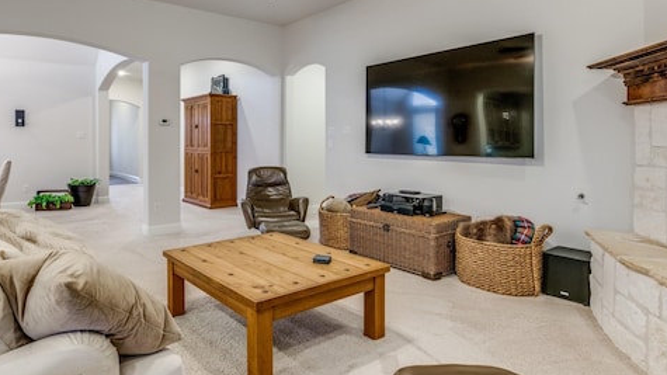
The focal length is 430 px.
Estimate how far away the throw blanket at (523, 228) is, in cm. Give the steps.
Endpoints: (521, 216), (521, 245)
Real span ≈ 23.0 cm
Apparent span = 245 - 216 = 29 px
Depth = focal length · real span / apparent span = 430 · 23.0 / 29 = 341.0 cm
